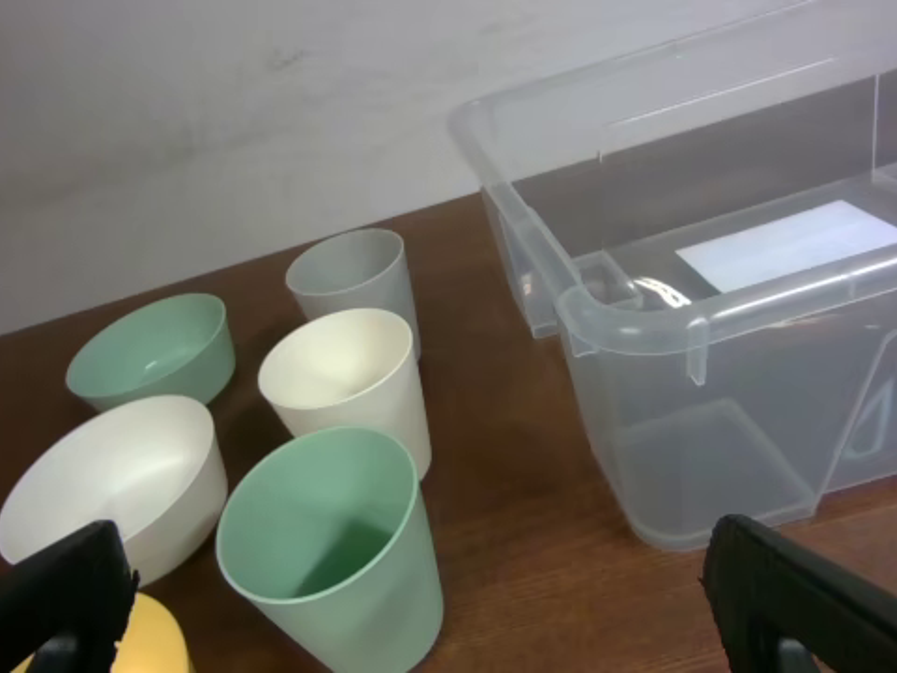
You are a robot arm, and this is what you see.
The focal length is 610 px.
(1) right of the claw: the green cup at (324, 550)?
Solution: nope
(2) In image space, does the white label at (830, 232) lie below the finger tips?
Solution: Nope.
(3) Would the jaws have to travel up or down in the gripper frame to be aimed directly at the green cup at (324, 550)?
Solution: In the gripper frame, the vertical direction toward the green cup at (324, 550) is down.
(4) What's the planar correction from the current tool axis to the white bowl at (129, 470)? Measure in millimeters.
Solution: To center the white bowl at (129, 470) on the tool axis, the gripper moves 182 millimeters to the left and 166 millimeters down.
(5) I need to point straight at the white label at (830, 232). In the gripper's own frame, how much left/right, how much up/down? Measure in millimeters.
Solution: Move 269 millimeters to the right and 41 millimeters down.
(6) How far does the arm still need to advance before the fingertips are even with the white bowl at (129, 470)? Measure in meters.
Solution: Still 0.229 meters.
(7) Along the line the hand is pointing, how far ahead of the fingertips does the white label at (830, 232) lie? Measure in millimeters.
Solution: 319 millimeters forward.
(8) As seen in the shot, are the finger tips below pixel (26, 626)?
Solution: Nope.
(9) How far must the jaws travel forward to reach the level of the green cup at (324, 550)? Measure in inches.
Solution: 5.2 inches along the approach axis.
